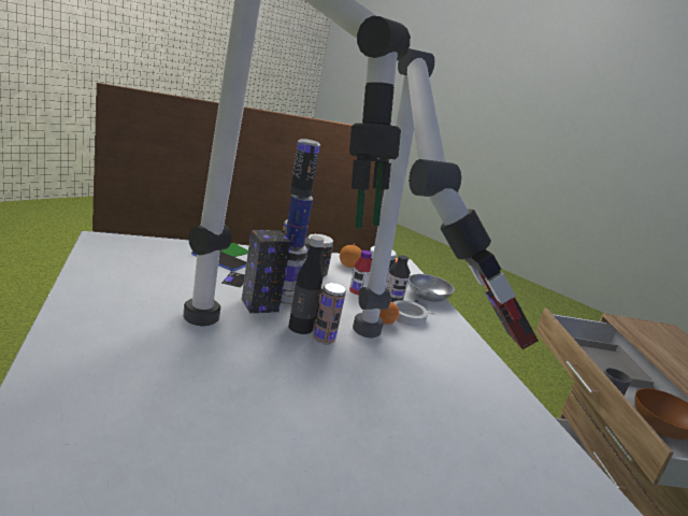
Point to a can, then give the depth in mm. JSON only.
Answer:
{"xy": [298, 221], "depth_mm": 1313}

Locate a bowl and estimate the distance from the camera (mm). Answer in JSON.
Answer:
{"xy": [430, 286], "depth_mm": 1642}

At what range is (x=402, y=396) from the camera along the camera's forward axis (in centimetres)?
109.4

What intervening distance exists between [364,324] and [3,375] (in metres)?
1.499

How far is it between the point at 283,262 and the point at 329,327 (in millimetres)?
195

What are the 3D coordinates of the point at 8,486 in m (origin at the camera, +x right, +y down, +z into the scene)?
(-0.453, 0.308, 0.720)

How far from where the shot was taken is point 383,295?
127.2 cm

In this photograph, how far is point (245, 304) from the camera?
1.318 metres

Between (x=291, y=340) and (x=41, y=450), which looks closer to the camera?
(x=41, y=450)

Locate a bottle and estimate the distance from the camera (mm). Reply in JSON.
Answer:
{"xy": [398, 278], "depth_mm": 1485}

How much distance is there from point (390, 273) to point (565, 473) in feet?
2.255

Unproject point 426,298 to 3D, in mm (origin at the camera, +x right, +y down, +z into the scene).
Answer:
(237, 116, 1540)

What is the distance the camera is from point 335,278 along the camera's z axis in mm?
1587

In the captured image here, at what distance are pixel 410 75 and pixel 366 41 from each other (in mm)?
252

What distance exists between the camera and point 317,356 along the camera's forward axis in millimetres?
1172

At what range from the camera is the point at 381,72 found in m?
0.855

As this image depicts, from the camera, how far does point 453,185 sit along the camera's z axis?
0.805 metres

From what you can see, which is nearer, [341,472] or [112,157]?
[341,472]

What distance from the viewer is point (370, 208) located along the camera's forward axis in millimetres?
2045

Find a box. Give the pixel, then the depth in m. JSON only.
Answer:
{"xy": [512, 326], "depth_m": 0.832}

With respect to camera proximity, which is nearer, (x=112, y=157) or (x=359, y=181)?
(x=359, y=181)
